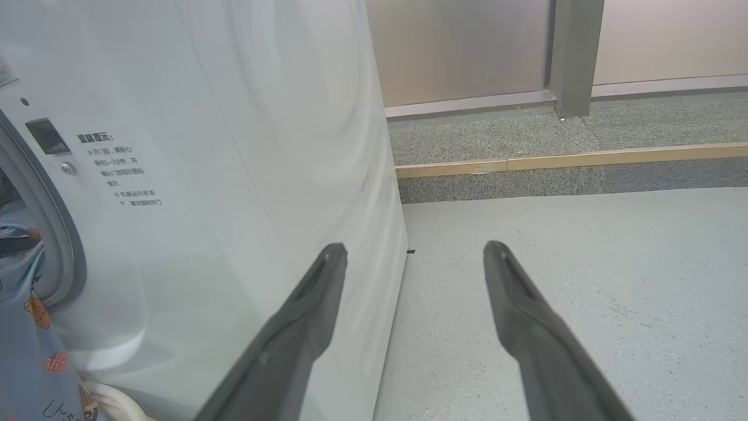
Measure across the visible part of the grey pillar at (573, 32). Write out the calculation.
Actual size ≈ 13.0 cm
Endpoints: (551, 30), (599, 36)
Apparent size = √((599 − 551)² + (36 − 30)²) = 48 px
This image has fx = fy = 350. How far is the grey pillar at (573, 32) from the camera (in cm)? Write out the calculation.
Distance from the camera = focal length × actual size ÷ apparent size = 350 × 13.0 ÷ 48 = 94.8 cm
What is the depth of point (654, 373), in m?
0.494
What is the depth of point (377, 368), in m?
0.520
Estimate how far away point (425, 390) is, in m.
0.525
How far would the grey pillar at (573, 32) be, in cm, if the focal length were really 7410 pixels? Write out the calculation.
Distance from the camera = focal length × actual size ÷ apparent size = 7410 × 13.0 ÷ 48 = 2006.9 cm
